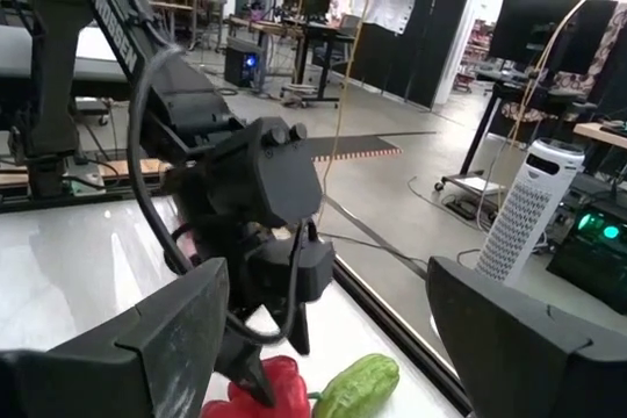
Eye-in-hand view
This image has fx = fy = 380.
- If the green cucumber at (359, 390) slid a bit rightward in the camera's view, would the room between it and the gripper become smaller or larger?
a. smaller b. larger
- b. larger
- To close the sideways distance to the green cucumber at (359, 390), should the arm shift right or left as seen by the wrist camera?
a. left b. right
- b. right
